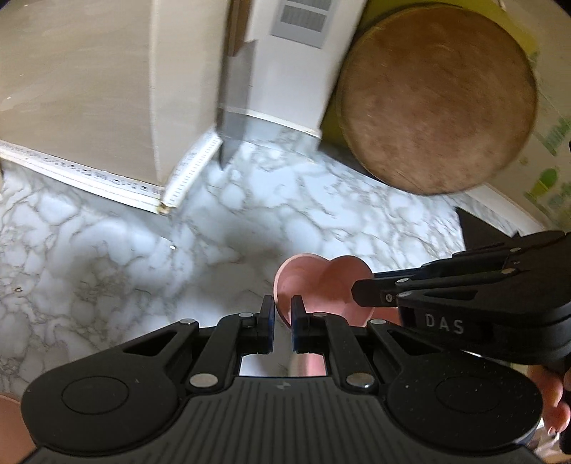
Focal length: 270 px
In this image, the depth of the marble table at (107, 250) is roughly 0.29 m.
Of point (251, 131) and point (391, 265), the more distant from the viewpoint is point (251, 131).
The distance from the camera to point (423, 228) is 0.45 m.
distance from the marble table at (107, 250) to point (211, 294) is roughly 0.15 m
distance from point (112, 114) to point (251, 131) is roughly 0.29 m
